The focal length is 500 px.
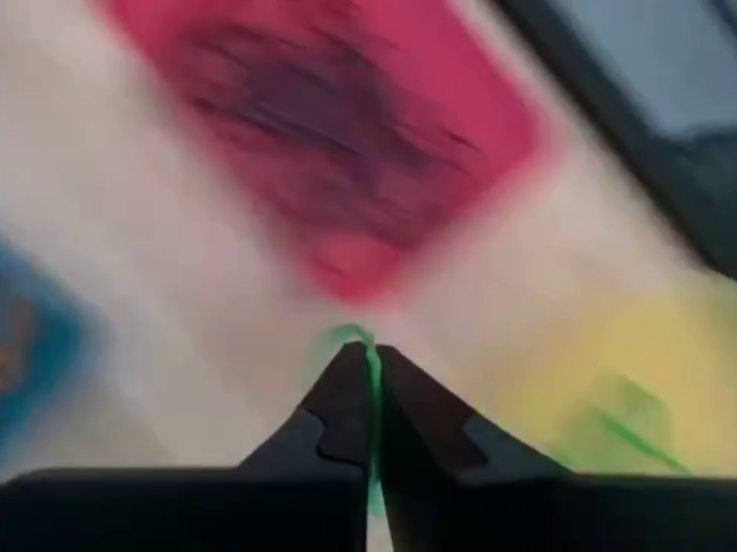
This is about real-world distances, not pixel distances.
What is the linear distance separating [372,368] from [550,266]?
23.1 centimetres

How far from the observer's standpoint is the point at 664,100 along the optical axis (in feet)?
1.02

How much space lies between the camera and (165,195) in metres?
0.26

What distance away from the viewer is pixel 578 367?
0.30m

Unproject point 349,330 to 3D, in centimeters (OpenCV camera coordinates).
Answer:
(-1.1, 3.0, 27.4)

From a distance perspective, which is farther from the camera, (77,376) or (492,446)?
(77,376)

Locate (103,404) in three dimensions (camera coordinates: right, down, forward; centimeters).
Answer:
(-13.7, 6.6, 24.7)

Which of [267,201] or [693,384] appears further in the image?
[693,384]

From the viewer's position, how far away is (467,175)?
0.29 m

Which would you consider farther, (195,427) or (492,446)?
(195,427)

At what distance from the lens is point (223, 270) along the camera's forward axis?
0.862 ft

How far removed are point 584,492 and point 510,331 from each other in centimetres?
26.2

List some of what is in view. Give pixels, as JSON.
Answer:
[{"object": "green rubber band", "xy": [375, 396]}]

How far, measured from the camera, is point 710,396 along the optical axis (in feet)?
1.02

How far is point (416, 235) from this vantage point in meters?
0.28

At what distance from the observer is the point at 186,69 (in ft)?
0.86

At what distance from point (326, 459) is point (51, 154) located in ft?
0.86

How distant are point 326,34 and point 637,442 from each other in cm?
29.4
